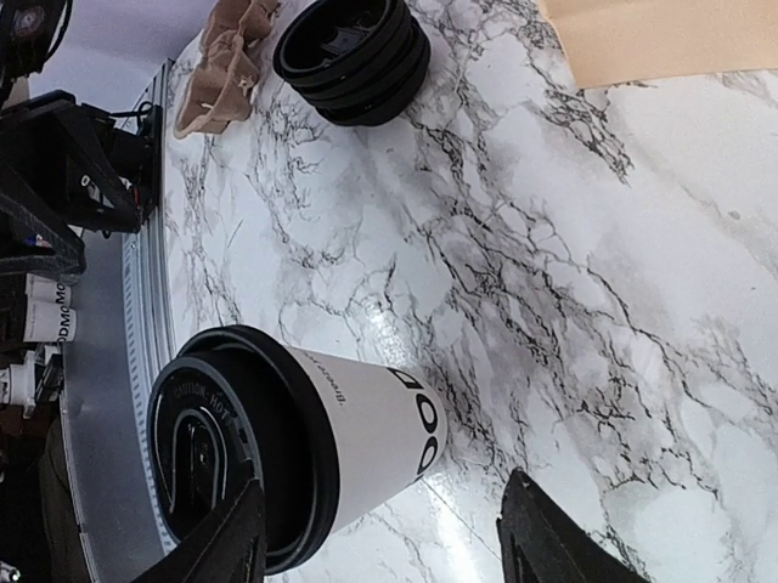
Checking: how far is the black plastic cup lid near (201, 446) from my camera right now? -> 12.6 cm
